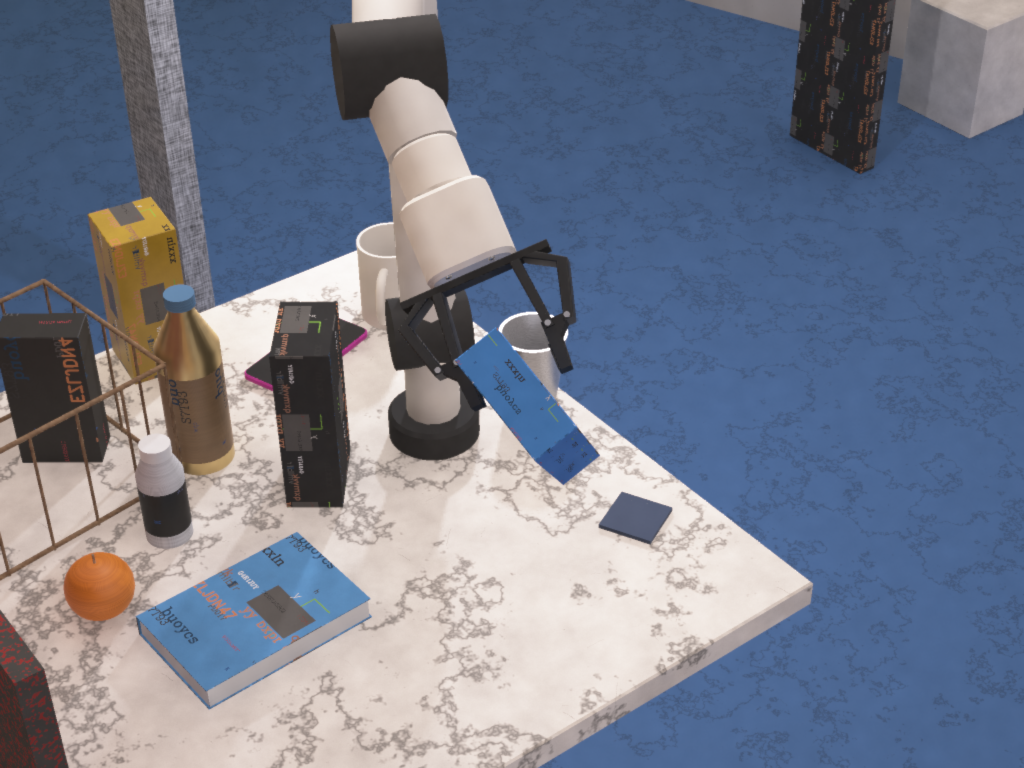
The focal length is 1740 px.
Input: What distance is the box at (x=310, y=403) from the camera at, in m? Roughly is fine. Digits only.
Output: 1.7
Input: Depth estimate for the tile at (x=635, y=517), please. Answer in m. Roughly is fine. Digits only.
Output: 1.7
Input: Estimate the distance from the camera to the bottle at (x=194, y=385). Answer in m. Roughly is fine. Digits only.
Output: 1.7
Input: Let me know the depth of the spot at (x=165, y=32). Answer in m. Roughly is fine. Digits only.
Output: 2.9
